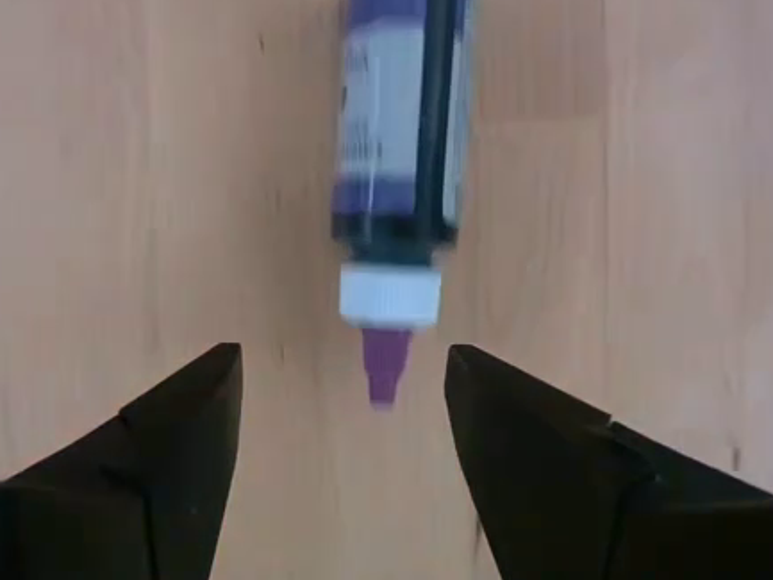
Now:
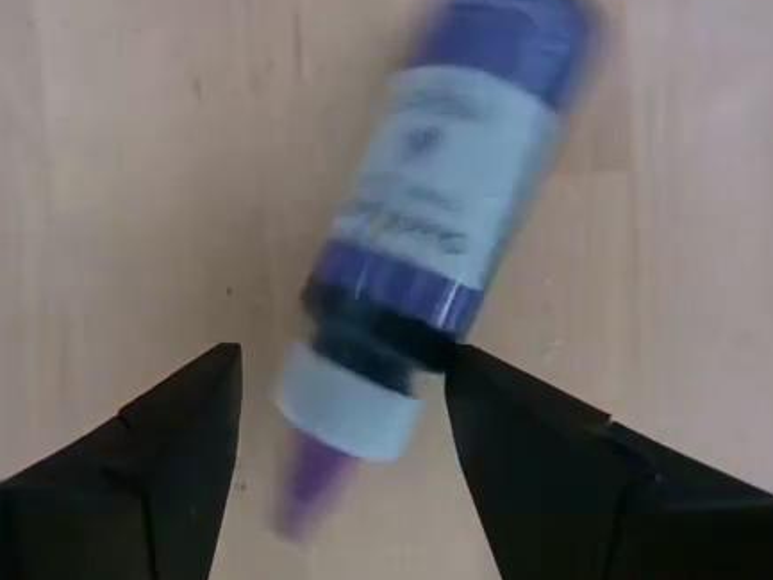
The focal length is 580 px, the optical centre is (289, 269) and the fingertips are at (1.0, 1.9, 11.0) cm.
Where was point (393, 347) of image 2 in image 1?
[411, 239]
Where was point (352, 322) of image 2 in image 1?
[375, 234]
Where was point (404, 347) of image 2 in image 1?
[418, 236]
